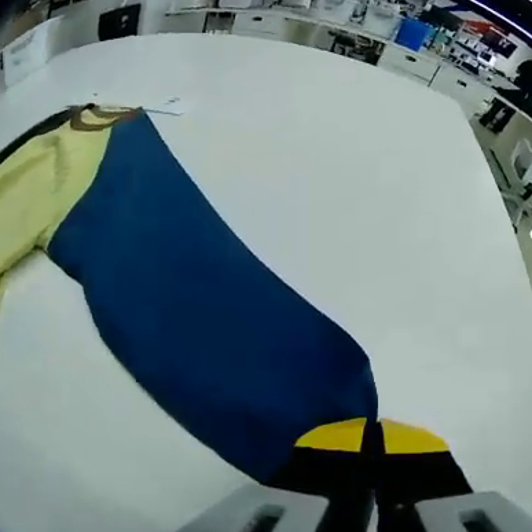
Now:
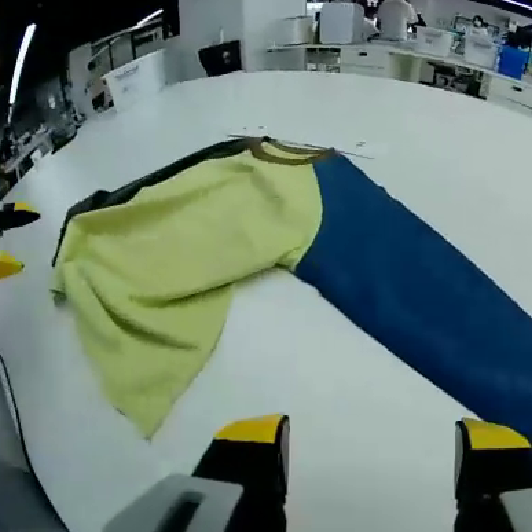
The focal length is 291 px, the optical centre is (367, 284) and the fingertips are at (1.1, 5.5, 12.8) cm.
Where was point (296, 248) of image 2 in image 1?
[49, 225]
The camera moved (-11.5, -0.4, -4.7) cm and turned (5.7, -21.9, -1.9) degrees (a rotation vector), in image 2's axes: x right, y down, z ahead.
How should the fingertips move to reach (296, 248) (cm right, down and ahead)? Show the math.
Match in image 1: (49, 225)
Lens distortion: too large to triangulate
Estimated depth ≈ 24.9 cm
Right of the camera ≈ -6.3 cm
Down from the camera ≈ -3.2 cm
Offset = (right, down, depth) - fingertips = (-6.3, -3.2, 24.9) - (1.1, 5.5, 12.8) = (-7.4, -8.7, 12.1) cm
If I closed now, would that point be between the fingertips? no
